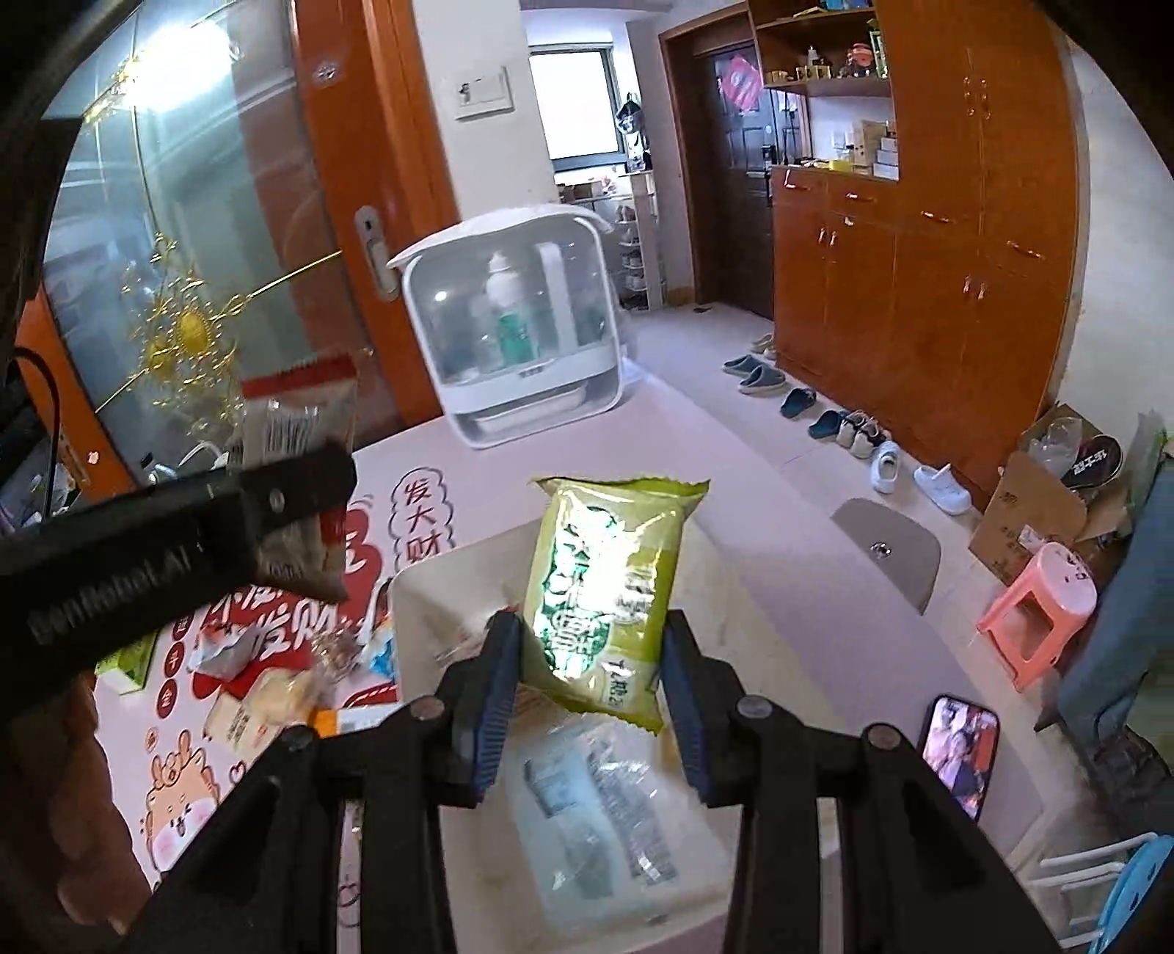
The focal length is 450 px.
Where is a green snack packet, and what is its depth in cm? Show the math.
Pixel: (609, 541)
Edges: (578, 711), (623, 481)
Apparent span = sqrt((623 - 578)^2 + (711 - 481)^2) = 234 px
True span ≈ 6.3 cm
Distance = focal length * true span / apparent span = 450 * 6.3 / 234 = 12.1 cm
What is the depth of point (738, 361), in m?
2.190
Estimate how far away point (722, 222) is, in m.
2.613
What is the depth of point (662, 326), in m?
2.780
